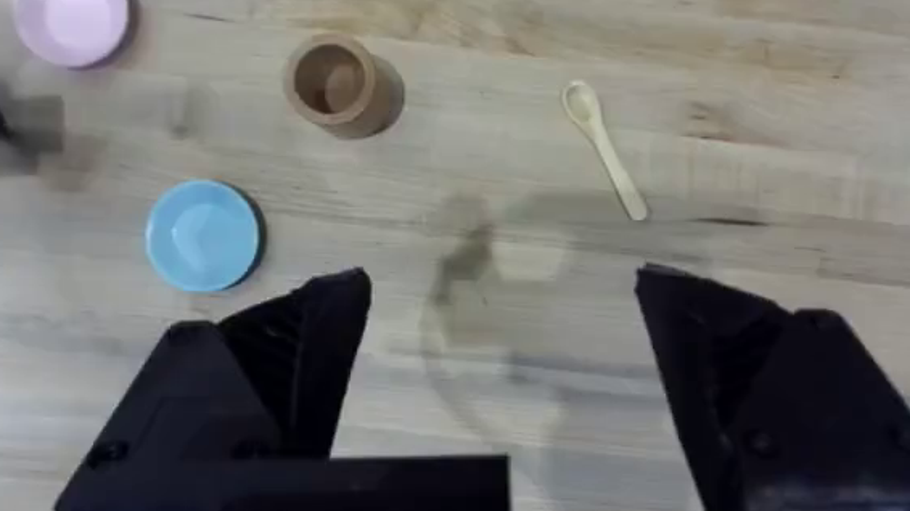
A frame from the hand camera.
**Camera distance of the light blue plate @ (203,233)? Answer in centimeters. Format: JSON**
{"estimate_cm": 41.8}

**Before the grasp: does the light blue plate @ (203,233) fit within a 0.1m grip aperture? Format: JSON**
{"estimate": true}

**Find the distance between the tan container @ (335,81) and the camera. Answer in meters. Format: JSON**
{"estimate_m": 0.409}

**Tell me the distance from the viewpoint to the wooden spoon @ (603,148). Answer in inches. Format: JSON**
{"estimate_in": 16.7}

